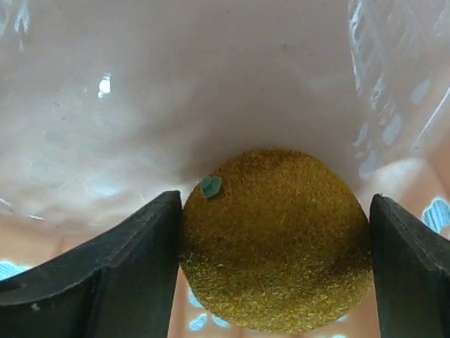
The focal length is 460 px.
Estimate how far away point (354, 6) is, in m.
0.123
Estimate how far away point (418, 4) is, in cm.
12.5
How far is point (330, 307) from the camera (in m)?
0.129
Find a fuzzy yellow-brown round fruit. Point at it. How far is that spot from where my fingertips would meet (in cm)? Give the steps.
Where the fingertips would meet: at (272, 203), depth ≈ 14.9 cm
Fuzzy yellow-brown round fruit: at (273, 256), depth ≈ 12.1 cm
Ahead = object depth - fingertip depth = 12.1 - 14.9 = -2.8 cm
Right of the fingertips ≈ 0.1 cm
Down from the fingertips ≈ 1.1 cm
Total distance = √(ahead² + right² + down²) = √((-2.8)² + 0.1² + 1.1²) = 3.0 cm
